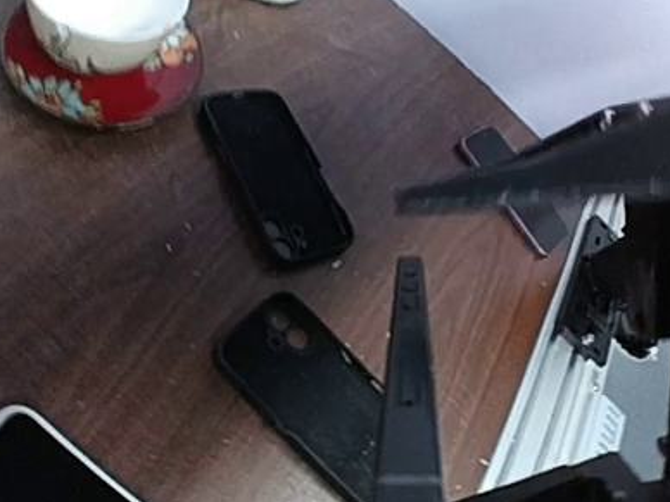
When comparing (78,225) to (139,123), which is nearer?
(78,225)

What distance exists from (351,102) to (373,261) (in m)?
0.17

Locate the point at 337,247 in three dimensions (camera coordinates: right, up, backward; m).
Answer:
(0.002, 0.002, -0.424)

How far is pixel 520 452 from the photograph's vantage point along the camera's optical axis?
0.42 meters

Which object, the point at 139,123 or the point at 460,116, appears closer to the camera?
the point at 139,123

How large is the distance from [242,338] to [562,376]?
0.972 feet

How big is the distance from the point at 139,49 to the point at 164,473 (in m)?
0.26

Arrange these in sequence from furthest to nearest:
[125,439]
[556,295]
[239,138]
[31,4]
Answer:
1. [556,295]
2. [239,138]
3. [31,4]
4. [125,439]

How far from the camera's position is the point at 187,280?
1.192 feet

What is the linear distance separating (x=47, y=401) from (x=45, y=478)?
45mm

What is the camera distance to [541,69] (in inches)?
26.57

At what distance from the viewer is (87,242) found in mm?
342

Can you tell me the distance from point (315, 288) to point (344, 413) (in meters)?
0.09

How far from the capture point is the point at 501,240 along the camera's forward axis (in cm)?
53.5

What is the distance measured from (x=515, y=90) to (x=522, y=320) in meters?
0.35

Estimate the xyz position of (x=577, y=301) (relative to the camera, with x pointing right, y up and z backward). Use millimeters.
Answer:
(239, -49, -538)

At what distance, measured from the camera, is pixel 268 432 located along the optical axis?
340mm

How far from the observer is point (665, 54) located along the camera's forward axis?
0.58 meters

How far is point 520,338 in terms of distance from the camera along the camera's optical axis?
0.48 metres

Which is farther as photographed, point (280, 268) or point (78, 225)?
point (280, 268)

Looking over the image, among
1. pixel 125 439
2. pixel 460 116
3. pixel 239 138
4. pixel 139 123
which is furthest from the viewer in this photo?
pixel 460 116

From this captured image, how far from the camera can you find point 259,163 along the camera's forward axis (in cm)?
43.3

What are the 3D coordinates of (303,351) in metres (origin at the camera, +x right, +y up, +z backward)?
(-0.021, -0.065, -0.375)
